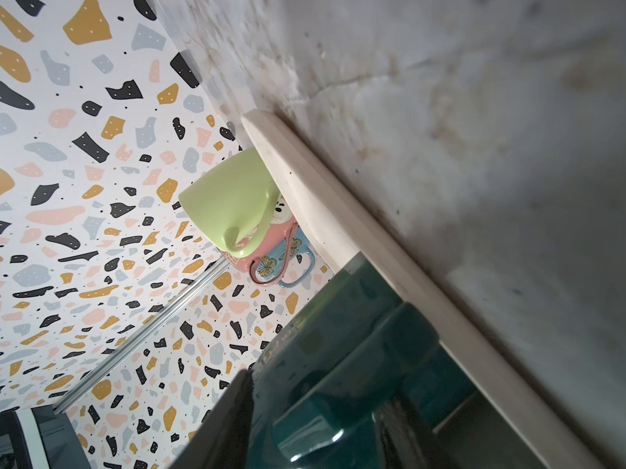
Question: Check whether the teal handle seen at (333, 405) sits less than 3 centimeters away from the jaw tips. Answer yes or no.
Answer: yes

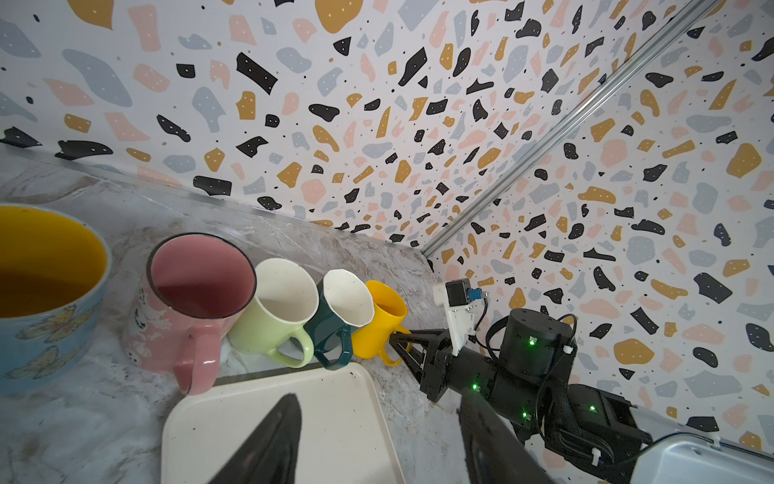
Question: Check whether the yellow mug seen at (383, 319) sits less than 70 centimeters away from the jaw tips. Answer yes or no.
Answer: yes

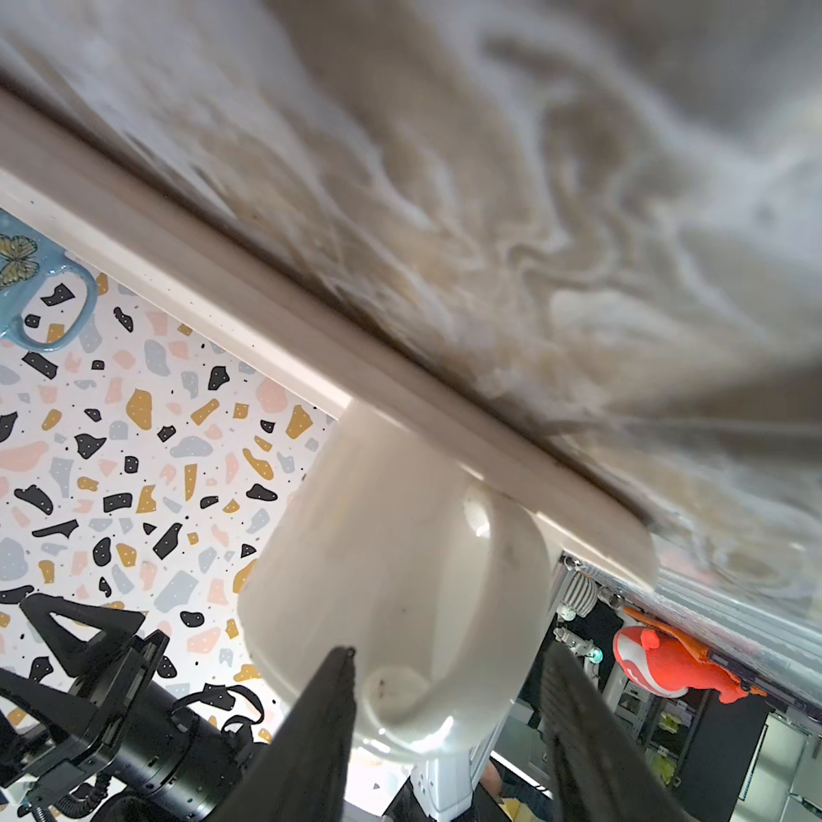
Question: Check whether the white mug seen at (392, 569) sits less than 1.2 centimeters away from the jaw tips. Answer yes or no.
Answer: no

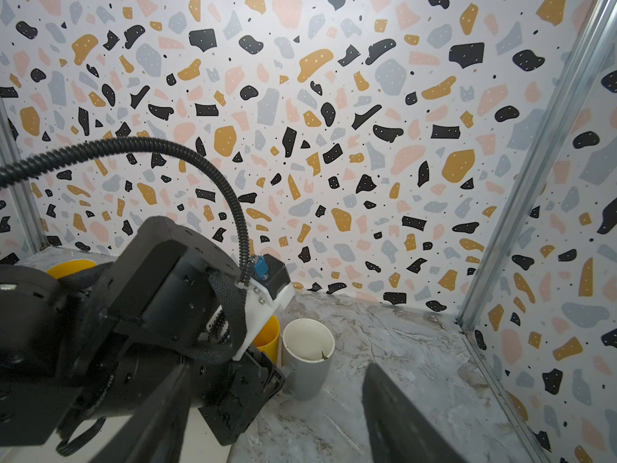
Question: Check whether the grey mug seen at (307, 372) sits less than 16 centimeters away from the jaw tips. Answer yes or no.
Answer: no

